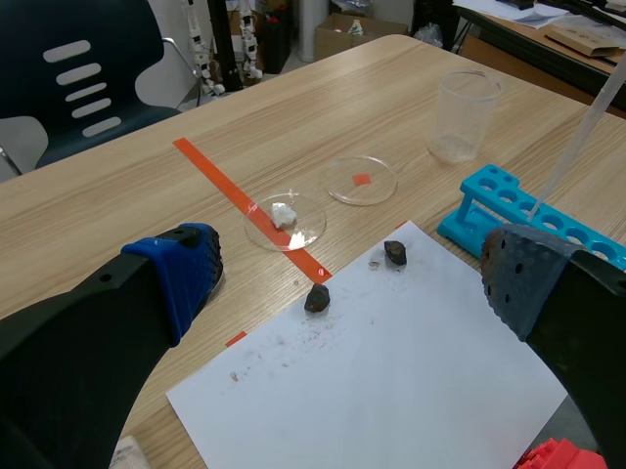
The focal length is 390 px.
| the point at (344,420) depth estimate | 12 in |
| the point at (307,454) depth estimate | 11 in |
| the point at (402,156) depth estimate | 20 in |
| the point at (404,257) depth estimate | 15 in |
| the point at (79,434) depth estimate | 3 in |
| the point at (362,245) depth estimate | 16 in |
